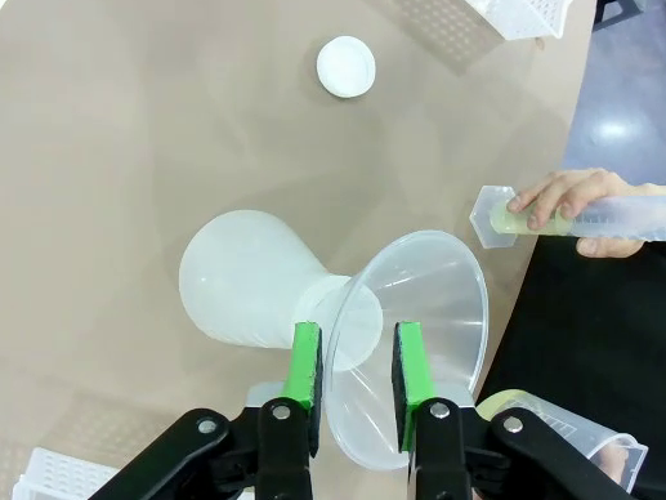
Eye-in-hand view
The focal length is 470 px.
Could you estimate how far the small white disc at (347,66) is from the camera? Answer: 0.388 metres
How much distance lies between the spot at (313,379) and the small white disc at (347,66), point to point? Answer: 0.326 metres
How much farther off is the spot at (102,21) than the spot at (313,379)? Answer: 0.168 metres
In three-dimensional space, how far apart are the spot at (102,21) and the spot at (566,90)? Answer: 0.554 metres
distance from camera to the spot at (38,41)? Answer: 0.275 metres
